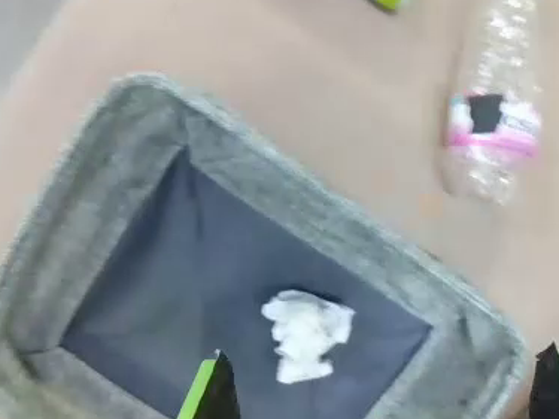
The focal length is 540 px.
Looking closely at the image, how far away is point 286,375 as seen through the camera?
1.060ft

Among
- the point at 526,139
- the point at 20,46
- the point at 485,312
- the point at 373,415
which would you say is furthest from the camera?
the point at 20,46

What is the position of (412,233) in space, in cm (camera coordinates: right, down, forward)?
(8.9, 1.6, 35.5)

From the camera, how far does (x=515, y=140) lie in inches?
11.92

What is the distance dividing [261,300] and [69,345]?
142mm

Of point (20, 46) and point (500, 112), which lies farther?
point (20, 46)

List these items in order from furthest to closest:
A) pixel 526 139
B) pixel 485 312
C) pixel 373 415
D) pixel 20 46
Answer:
pixel 20 46, pixel 373 415, pixel 526 139, pixel 485 312

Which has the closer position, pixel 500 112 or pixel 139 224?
pixel 500 112

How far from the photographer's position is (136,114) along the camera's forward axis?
0.320m

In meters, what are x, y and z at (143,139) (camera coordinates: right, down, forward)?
(-0.088, -0.045, 0.340)

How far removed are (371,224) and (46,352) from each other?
24.7 cm

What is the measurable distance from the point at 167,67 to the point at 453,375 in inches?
11.15

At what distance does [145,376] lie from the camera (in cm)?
35.5

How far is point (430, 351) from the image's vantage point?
34.6cm

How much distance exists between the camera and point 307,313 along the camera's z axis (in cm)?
31.9

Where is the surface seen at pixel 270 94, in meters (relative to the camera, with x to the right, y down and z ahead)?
(-0.007, -0.076, 0.354)

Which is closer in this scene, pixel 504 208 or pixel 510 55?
pixel 510 55

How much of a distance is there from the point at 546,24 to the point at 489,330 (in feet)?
0.746

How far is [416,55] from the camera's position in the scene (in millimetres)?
352

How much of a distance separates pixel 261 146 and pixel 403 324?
0.162 meters

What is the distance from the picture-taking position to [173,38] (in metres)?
0.355

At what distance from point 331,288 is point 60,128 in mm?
218

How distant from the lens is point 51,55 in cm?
35.7
